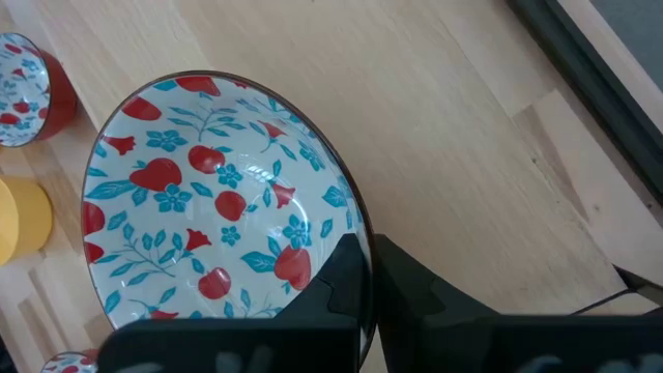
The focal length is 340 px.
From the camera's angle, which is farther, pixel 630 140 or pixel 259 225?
pixel 630 140

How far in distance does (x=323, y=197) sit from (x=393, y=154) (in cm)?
4.8

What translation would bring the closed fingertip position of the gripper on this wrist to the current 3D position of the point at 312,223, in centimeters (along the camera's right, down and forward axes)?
(-1.9, -0.5, 2.9)

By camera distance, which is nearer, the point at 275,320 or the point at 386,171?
the point at 275,320

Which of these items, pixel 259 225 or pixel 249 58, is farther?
pixel 249 58

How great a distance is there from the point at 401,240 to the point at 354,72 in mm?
85

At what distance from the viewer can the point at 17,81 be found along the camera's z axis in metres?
0.394

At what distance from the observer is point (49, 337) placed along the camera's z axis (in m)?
0.435

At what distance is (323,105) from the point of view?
169 millimetres

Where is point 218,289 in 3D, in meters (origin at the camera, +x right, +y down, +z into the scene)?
(-0.052, 0.046, 0.153)

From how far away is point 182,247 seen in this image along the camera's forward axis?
15.3 cm

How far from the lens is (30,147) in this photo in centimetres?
42.7

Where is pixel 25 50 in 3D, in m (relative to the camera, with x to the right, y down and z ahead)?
(-0.342, -0.155, 0.371)

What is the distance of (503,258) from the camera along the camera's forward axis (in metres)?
0.150

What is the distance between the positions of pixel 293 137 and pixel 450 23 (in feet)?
0.777

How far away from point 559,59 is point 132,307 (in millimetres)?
326

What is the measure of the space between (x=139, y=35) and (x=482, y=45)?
0.259 meters

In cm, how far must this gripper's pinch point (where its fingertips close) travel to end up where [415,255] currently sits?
6.1

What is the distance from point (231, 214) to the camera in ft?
0.499

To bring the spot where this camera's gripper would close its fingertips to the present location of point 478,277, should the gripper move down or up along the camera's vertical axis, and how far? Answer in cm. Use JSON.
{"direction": "down", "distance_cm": 2.2}

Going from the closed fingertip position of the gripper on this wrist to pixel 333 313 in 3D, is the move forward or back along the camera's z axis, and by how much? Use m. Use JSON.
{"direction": "back", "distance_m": 0.049}

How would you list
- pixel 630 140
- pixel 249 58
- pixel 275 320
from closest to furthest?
pixel 275 320, pixel 249 58, pixel 630 140

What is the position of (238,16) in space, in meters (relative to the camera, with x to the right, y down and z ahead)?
(-0.051, -0.093, 0.179)

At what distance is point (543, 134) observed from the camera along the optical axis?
276 mm

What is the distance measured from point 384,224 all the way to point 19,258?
0.528 m

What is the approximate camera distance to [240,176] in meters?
0.146

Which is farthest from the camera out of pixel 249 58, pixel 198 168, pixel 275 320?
pixel 249 58
